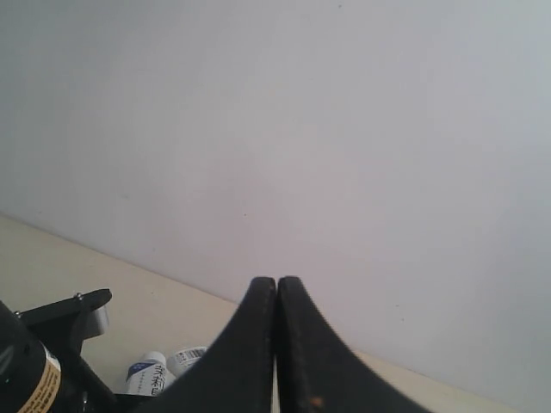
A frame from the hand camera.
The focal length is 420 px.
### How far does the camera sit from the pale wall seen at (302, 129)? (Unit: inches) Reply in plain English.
Somewhere near 27.0 inches.

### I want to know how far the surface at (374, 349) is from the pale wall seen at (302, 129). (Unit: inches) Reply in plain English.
Roughly 15.5 inches in a straight line.

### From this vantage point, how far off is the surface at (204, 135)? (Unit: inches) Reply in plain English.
About 28.8 inches.

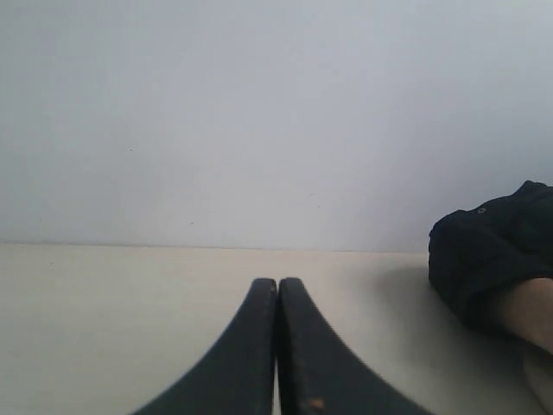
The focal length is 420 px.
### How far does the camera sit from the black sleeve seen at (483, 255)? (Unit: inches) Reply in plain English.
Somewhere near 18.2 inches.

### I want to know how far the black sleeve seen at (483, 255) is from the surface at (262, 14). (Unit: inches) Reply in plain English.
Roughly 16.0 inches in a straight line.

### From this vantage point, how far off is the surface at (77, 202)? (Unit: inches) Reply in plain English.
About 25.4 inches.

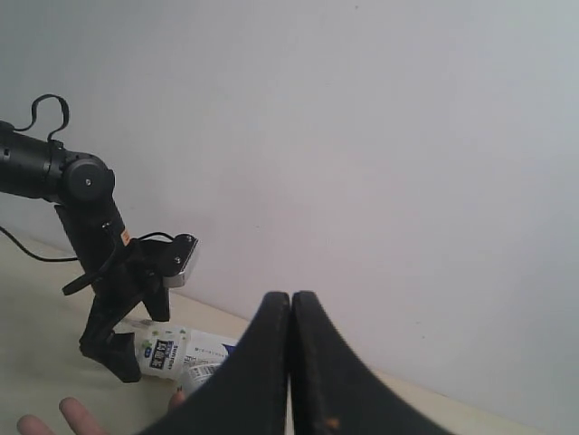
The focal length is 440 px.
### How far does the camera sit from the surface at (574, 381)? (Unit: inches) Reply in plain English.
Somewhere near 26.1 inches.

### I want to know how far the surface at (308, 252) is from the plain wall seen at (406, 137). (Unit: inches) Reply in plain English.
Roughly 9.3 inches in a straight line.

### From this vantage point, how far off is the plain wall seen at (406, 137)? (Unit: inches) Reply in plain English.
About 25.8 inches.

